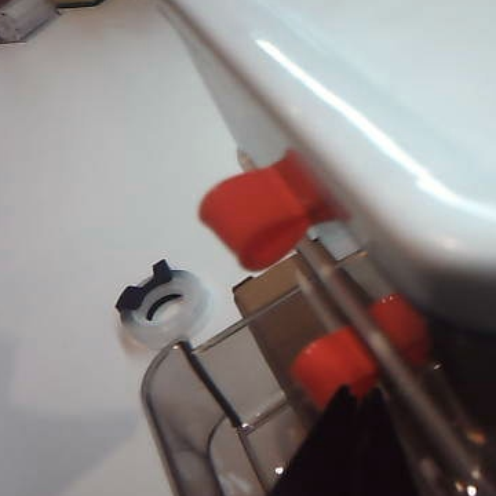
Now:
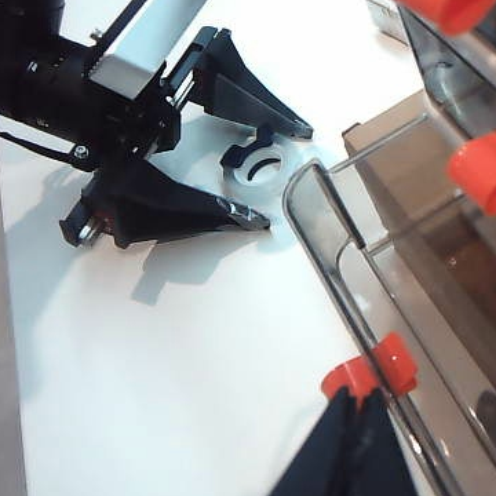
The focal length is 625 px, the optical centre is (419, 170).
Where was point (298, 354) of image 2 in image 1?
out of view
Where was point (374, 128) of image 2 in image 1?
[265, 283]
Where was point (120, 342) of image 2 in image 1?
out of view
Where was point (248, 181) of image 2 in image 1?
[148, 321]
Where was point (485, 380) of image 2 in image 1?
out of view
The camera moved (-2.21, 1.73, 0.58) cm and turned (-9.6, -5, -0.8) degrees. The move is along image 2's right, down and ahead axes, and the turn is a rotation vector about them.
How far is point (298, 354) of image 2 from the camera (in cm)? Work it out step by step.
Same point in image 1: out of view, so can't triangulate
Depth ~ 31.2 cm
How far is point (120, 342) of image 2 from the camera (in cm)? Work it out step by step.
Same point in image 1: out of view, so can't triangulate
Depth ~ 34.4 cm
